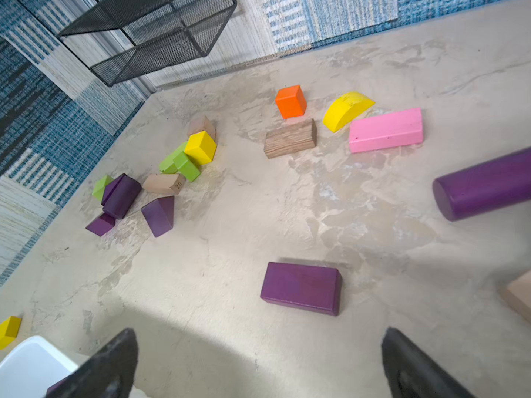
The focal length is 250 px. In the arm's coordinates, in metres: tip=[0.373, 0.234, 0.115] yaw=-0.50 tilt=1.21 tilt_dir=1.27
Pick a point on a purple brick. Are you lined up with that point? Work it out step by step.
Purple brick: at (305, 287)
Where the gripper would land if lowered vertically: (331, 382)
Gap right in the image ≈ -0.006 m
Gap up in the image ≈ 0.054 m
Image right, in the arm's axes = (cos(yaw), sin(yaw)) = (cos(-0.50), sin(-0.50)) = (0.878, -0.479)
Image up, in the arm's axes = (-sin(yaw), cos(yaw)) = (0.479, 0.878)
Move = gap right × image right + gap up × image up = -0.006 × (0.878, -0.479) + 0.054 × (0.479, 0.878) = (0.021, 0.050) m
Goal = tip + move = (0.373, 0.234) + (0.021, 0.050) = (0.394, 0.284) m
Distance to move = √(0.021² + 0.050²) = 0.054 m
Lined up (within 0.02 m)? 0.054 ≥ 0.02, so no
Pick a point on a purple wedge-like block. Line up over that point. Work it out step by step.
Purple wedge-like block: at (157, 212)
Where the gripper would land if lowered vertically: (331, 382)
Gap right in the image ≈ -0.187 m
Gap up in the image ≈ 0.176 m
Image right, in the arm's axes = (cos(yaw), sin(yaw)) = (cos(-0.50), sin(-0.50)) = (0.878, -0.479)
Image up, in the arm's axes = (-sin(yaw), cos(yaw)) = (0.479, 0.878)
Move = gap right × image right + gap up × image up = -0.187 × (0.878, -0.479) + 0.176 × (0.479, 0.878) = (-0.080, 0.244) m
Goal = tip + move = (0.373, 0.234) + (-0.080, 0.244) = (0.293, 0.478) m
Distance to move = √((-0.080)² + 0.244²) = 0.257 m
Already lined up (within 0.02 m)? 0.257 ≥ 0.02, so no
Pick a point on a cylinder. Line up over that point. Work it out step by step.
Cylinder: at (527, 175)
Where the gripper would land if lowered vertically: (331, 382)
Gap right in the image ≈ 0.141 m
Gap up in the image ≈ 0.087 m
Image right, in the arm's axes = (cos(yaw), sin(yaw)) = (cos(-0.50), sin(-0.50)) = (0.878, -0.479)
Image up, in the arm's axes = (-sin(yaw), cos(yaw)) = (0.479, 0.878)
Move = gap right × image right + gap up × image up = 0.141 × (0.878, -0.479) + 0.087 × (0.479, 0.878) = (0.165, 0.009) m
Goal = tip + move = (0.373, 0.234) + (0.165, 0.009) = (0.538, 0.243) m
Distance to move = √(0.165² + 0.009²) = 0.165 m
Already lined up (within 0.02 m)? 0.165 ≥ 0.02, so no
